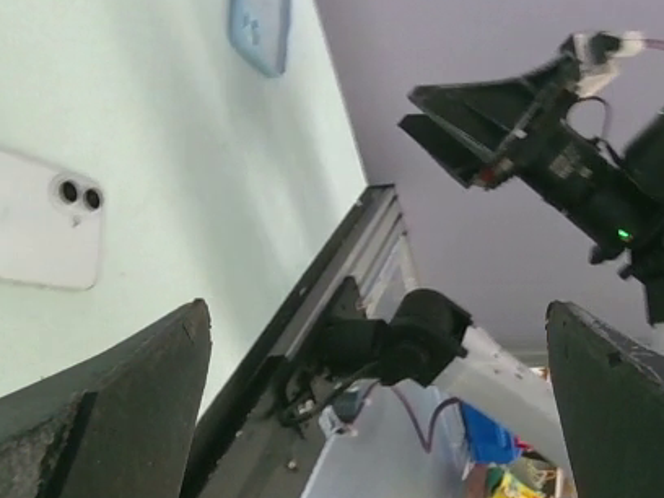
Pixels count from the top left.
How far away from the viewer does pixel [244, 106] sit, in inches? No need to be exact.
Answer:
I'd say 23 inches.
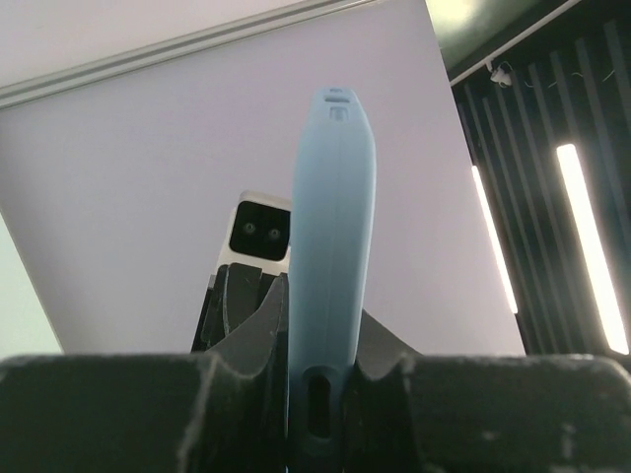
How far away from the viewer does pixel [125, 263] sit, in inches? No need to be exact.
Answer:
I'd say 31 inches.
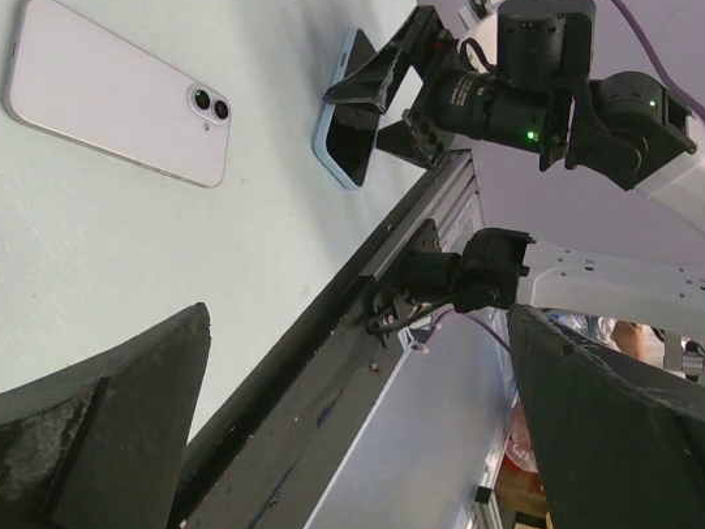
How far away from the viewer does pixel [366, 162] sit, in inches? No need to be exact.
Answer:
I'd say 21 inches.
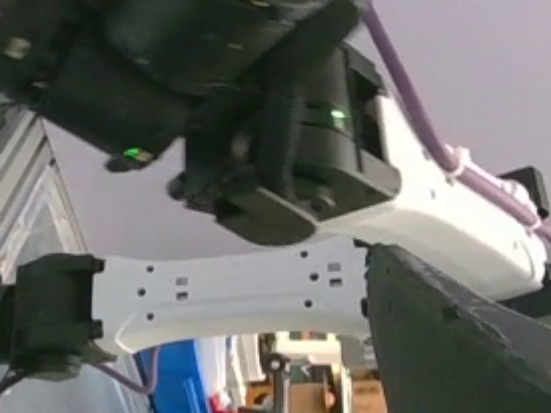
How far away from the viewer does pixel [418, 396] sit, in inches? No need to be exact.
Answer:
I'd say 5 inches.
